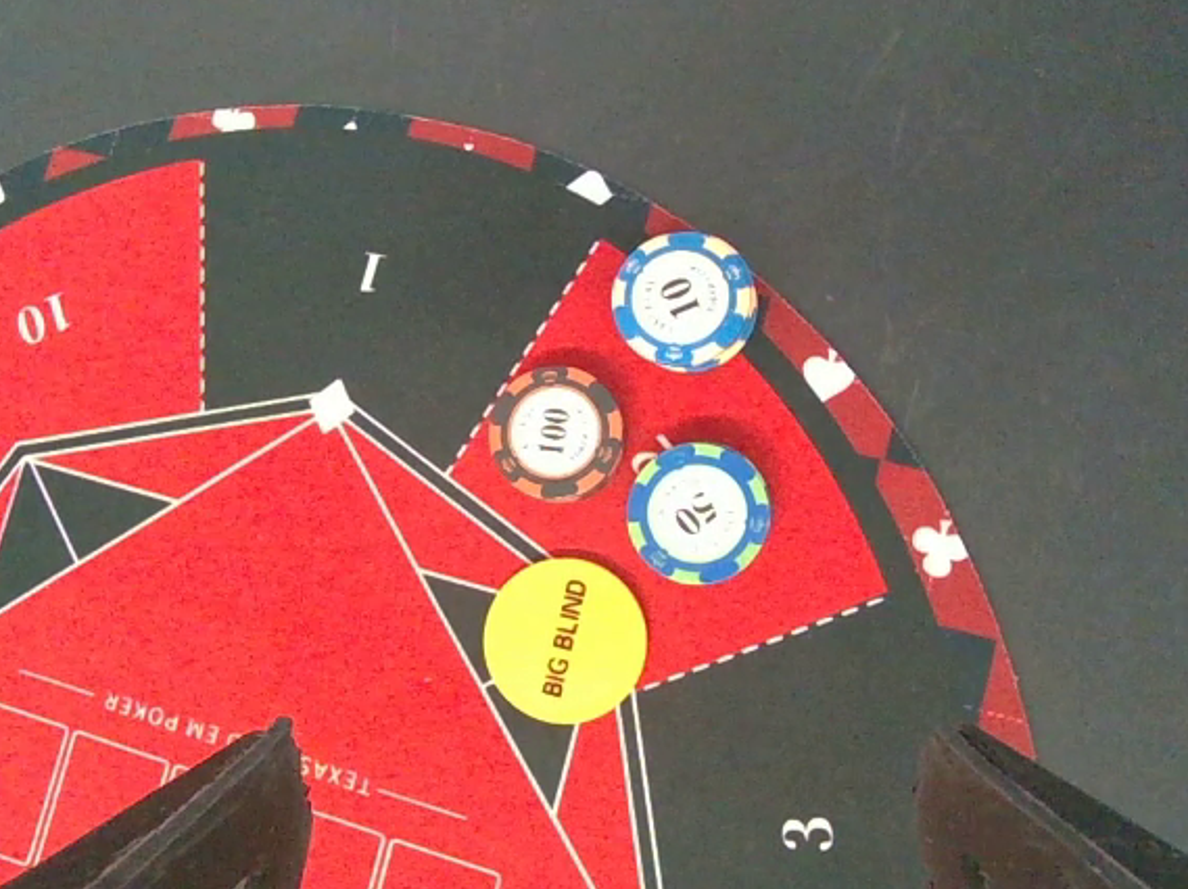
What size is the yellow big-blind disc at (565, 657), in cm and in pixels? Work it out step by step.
True span ≈ 4.8 cm
Edge pixels: (565, 558), (565, 723)
Span in pixels = 723 - 558 = 165 px
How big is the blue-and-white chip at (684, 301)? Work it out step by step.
True span ≈ 4.1 cm
Edge pixels: (612, 301), (756, 301)
Span in pixels = 756 - 612 = 144 px
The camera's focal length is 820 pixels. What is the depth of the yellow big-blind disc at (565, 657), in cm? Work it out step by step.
Depth = focal length × true span / span in pixels = 820 × 4.8 / 165 = 23.9 cm
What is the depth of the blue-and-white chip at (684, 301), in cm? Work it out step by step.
Depth = focal length × true span / span in pixels = 820 × 4.1 / 144 = 23.3 cm
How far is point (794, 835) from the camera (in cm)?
23.0
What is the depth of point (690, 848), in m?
0.234
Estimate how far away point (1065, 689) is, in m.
0.227
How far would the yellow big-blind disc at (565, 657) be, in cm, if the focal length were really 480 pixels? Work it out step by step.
Depth = focal length × true span / span in pixels = 480 × 4.8 / 165 = 14.0 cm
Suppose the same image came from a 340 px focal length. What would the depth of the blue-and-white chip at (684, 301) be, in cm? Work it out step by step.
Depth = focal length × true span / span in pixels = 340 × 4.1 / 144 = 9.7 cm
